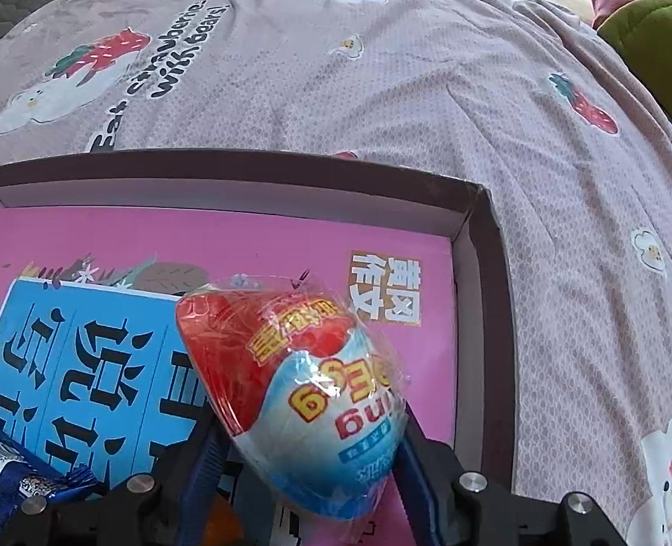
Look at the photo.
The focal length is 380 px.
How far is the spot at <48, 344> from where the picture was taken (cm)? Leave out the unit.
13.4

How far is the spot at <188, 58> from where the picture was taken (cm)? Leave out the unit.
25.3

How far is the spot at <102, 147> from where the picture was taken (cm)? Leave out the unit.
20.2

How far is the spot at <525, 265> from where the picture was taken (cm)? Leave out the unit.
16.9

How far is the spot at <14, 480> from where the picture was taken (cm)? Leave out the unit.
8.0

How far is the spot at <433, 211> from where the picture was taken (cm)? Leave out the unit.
16.3

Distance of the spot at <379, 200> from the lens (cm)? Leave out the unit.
16.5

